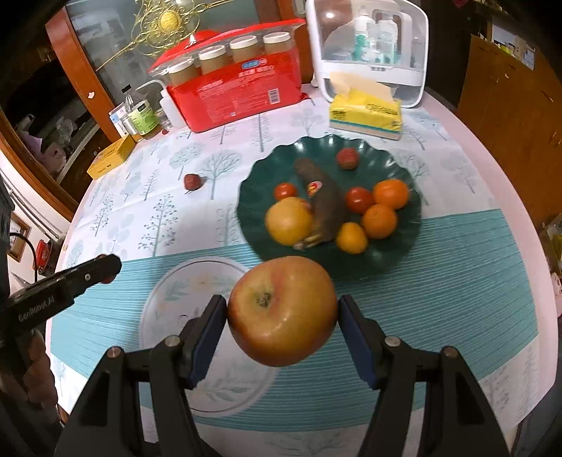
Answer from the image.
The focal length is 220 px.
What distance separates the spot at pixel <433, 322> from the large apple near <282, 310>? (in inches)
Close to 7.9 inches.
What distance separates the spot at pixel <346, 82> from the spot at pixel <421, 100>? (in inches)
Close to 11.5 inches.
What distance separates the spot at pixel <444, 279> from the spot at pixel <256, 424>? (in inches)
Close to 10.8 inches.
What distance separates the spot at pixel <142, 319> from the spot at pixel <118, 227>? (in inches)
Close to 8.7 inches.
